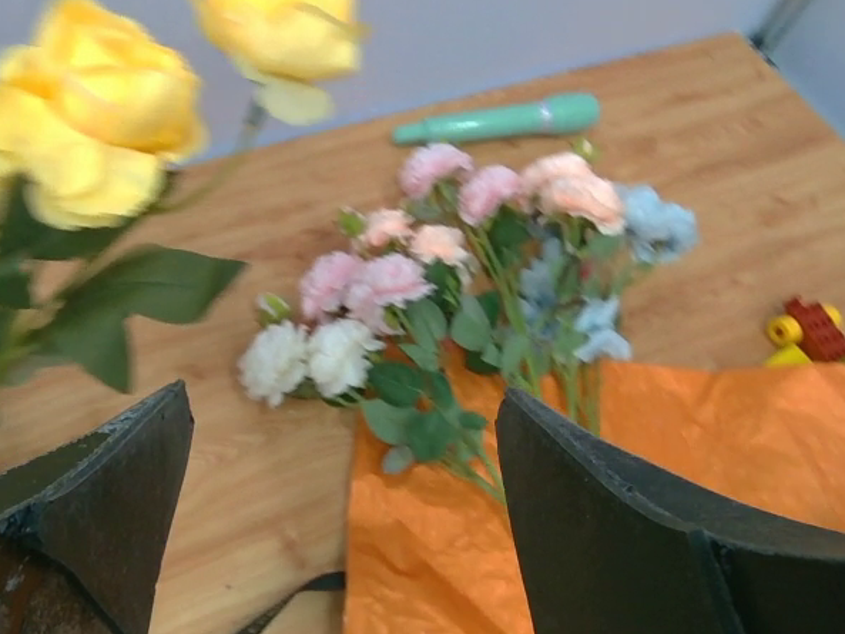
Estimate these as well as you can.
To line up with the gripper, the yellow bloom near <277, 19> must be moved to the right in this image.
depth from camera, the yellow bloom near <277, 19> vs the black strap near <331, 581>: closer
Direction to move the gripper sideways, toward the black strap near <331, 581>: left.
In this shot, the vertical image direction of the black strap near <331, 581> with respect to the yellow bloom near <277, 19> is down.
